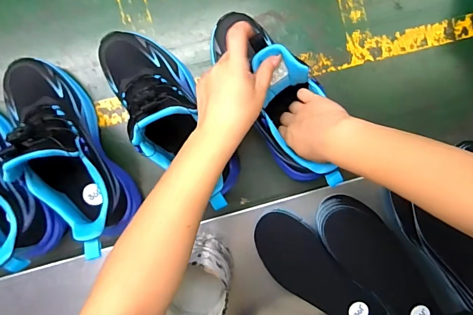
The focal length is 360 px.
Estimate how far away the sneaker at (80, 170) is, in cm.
42.4
